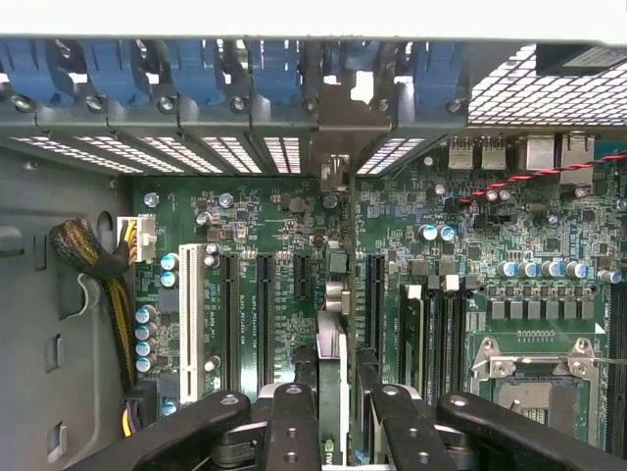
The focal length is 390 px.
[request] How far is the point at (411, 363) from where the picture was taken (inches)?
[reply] 8.5
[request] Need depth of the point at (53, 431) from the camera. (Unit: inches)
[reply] 6.3
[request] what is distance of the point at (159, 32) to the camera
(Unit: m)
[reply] 0.068
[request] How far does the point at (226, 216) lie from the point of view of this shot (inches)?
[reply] 8.6
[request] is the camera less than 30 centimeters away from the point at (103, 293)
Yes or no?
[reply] Yes.
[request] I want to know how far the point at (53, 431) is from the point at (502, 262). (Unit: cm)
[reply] 23.5
